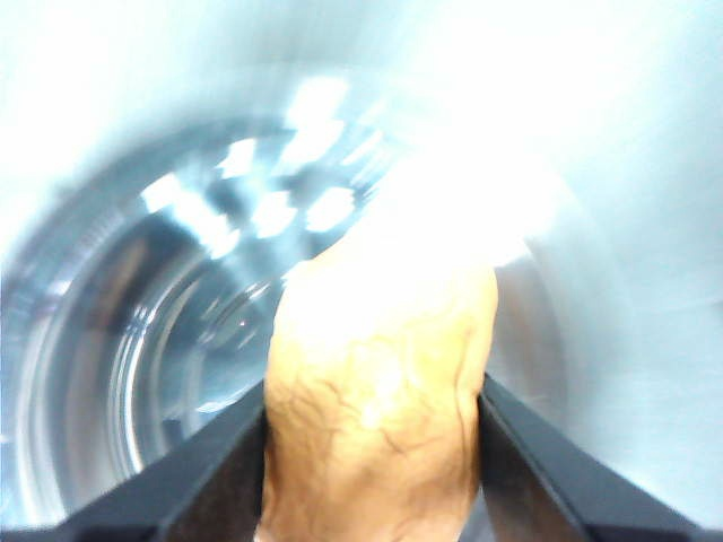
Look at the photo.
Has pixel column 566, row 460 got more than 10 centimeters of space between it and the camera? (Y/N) N.
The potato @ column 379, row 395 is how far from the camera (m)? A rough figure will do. Approximately 0.09 meters.
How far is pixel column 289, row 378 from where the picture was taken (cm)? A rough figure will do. Its depth is about 10 centimeters.
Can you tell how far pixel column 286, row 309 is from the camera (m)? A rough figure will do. 0.10 meters.
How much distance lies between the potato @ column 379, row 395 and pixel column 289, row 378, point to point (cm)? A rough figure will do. My estimate is 2 centimeters.
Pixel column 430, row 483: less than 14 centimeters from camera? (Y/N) Y.
